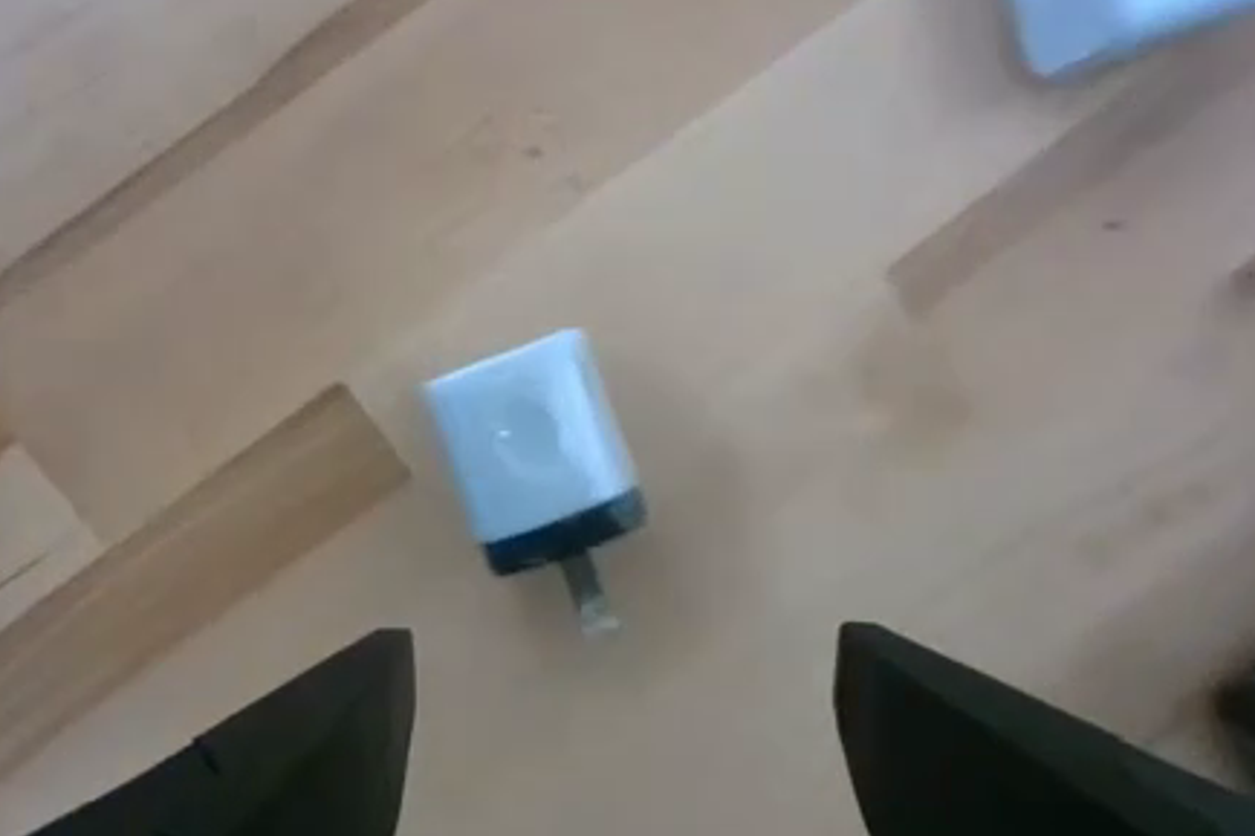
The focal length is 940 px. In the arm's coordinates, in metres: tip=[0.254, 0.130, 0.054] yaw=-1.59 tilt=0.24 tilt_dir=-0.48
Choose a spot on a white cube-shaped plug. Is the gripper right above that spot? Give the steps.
White cube-shaped plug: at (536, 458)
Spot straight below the gripper: (559, 549)
Offset right in the picture ≈ -0.007 m
Offset up in the picture ≈ 0.020 m
Picture right, in the arm's axes = (cos(yaw), sin(yaw)) = (cos(-1.59), sin(-1.59)) = (-0.019, -1.000)
Picture up, in the arm's axes = (-sin(yaw), cos(yaw)) = (1.000, -0.019)
Move = offset right × picture right + offset up × picture up = -0.007 × (-0.019, -1.000) + 0.020 × (1.000, -0.019) = (0.020, 0.007) m
Target = tip + move = (0.254, 0.130) + (0.020, 0.007) = (0.274, 0.137) m
Distance to move = √(0.020² + 0.007²) = 0.021 m
Lined up (within 0.02 m)? 0.021 ≥ 0.02, so no
